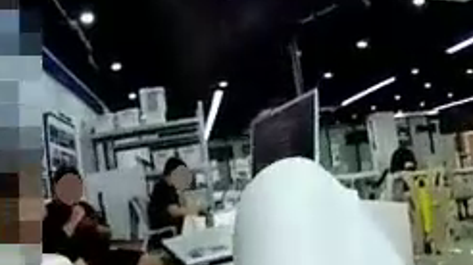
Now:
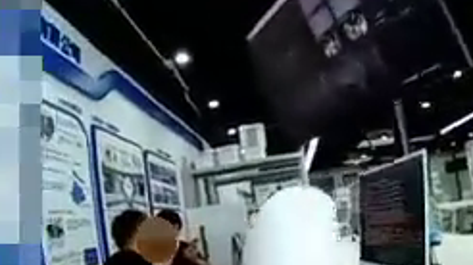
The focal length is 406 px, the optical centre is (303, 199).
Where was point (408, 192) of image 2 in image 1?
[300, 135]
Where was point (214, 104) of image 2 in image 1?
[116, 67]
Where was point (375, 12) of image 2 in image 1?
out of view
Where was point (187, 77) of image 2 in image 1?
[91, 38]
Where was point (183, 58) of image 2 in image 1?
[88, 18]
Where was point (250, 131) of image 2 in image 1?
[151, 95]
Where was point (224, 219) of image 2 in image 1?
[121, 185]
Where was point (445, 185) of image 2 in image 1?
[344, 156]
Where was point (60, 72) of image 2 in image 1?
out of view
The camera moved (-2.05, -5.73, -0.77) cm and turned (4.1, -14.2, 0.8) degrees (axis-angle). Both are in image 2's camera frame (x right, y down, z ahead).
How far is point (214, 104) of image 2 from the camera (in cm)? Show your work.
In image 1: (116, 67)
Lens distortion: too large to triangulate
Estimated depth ≈ 506.0 cm
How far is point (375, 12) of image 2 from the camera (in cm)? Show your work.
In image 1: out of view, so can't triangulate
Estimated depth ≈ 70.2 cm
